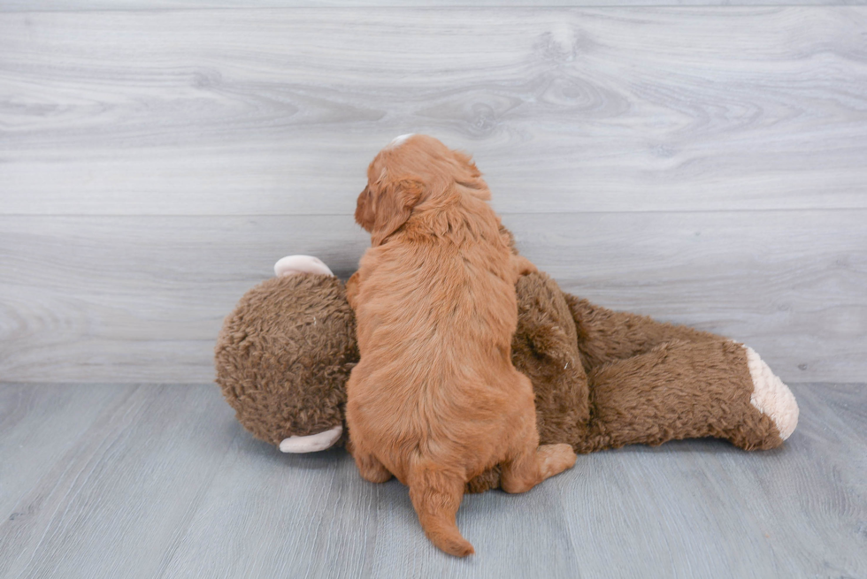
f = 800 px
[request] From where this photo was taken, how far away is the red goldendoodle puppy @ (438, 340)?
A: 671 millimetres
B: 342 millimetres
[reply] A
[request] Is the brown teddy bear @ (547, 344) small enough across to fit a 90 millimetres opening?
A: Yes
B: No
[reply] B
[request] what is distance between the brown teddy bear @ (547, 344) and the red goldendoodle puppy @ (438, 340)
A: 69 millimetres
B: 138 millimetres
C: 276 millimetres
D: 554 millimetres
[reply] B
